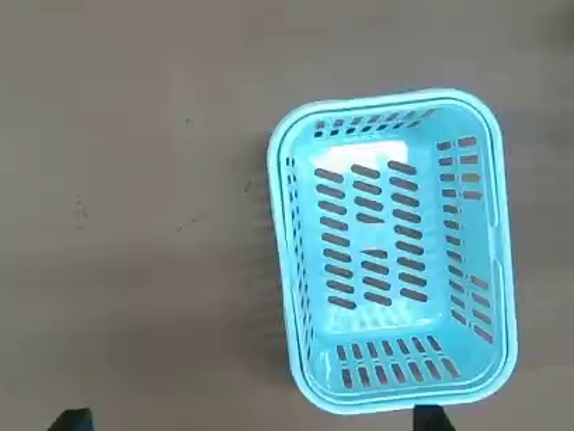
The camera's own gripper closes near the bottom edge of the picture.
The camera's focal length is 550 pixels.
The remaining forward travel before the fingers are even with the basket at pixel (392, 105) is 32 centimetres.
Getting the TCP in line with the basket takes 10 centimetres to the right and 11 centimetres up.
